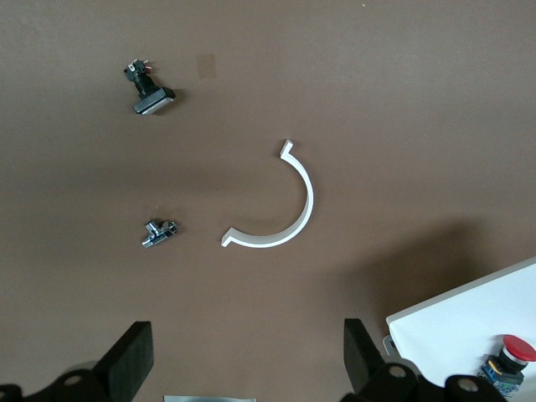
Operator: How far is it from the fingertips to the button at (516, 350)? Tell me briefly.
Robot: 429 mm, roughly.
